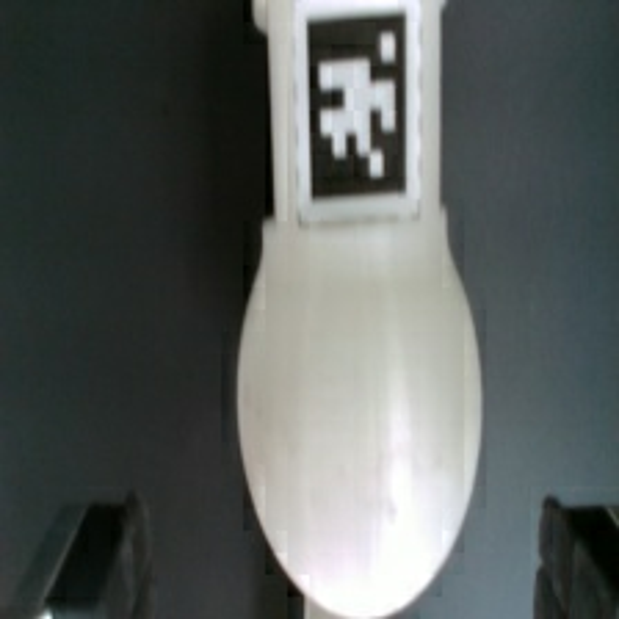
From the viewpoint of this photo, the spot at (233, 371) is 0.142m away.
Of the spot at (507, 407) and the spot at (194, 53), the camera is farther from the spot at (507, 407).
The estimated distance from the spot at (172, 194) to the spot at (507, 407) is 0.117m.
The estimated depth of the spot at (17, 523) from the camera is 0.147m.
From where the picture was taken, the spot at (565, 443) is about 0.154m away.
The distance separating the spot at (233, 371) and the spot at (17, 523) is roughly 0.079m.
